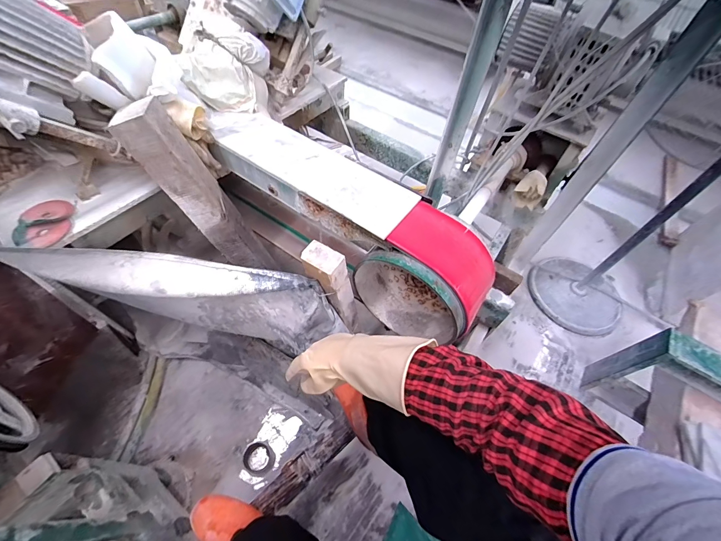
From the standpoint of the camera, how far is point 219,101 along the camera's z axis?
0.771 m

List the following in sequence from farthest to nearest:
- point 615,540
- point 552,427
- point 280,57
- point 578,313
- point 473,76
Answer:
1. point 578,313
2. point 280,57
3. point 473,76
4. point 552,427
5. point 615,540

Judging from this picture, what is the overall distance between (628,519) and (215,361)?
3.954 ft

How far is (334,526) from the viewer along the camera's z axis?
3.019ft

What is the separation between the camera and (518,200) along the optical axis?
1018 millimetres

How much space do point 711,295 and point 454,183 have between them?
42.71 inches

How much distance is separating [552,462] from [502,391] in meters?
0.072

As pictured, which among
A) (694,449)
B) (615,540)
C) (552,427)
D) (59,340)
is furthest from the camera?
(59,340)

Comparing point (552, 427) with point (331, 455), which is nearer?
point (552, 427)

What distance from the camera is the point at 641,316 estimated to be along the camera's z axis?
1.371 meters

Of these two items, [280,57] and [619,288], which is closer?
[280,57]

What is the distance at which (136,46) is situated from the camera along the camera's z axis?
2.053 feet

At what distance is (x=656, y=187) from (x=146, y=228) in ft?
9.007

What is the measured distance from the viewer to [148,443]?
992mm

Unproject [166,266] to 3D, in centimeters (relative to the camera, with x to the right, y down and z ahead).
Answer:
(-39.8, -0.7, 65.4)

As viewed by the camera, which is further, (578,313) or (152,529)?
(578,313)

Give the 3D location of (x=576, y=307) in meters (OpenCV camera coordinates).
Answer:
(0.918, 0.158, 1.361)

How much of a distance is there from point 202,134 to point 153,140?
12.6 cm

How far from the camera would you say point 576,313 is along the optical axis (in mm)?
1350

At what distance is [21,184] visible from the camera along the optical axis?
708mm

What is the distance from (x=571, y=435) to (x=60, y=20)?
91.9 cm

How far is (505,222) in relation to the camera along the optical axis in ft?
3.806

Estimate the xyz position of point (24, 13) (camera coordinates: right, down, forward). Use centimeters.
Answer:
(-51.8, -39.6, 49.3)
